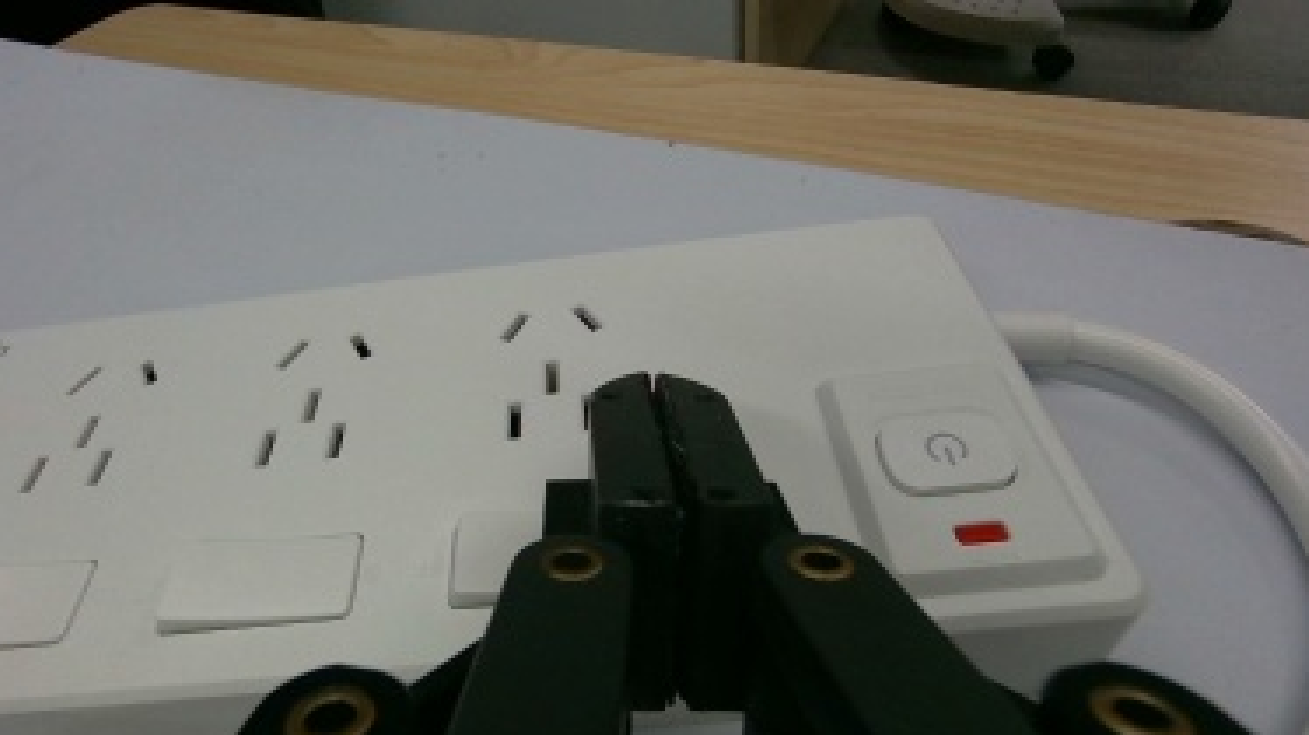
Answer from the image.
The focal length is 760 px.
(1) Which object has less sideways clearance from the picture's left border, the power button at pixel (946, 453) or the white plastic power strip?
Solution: The white plastic power strip.
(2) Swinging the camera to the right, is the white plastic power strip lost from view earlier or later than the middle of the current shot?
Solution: Earlier.
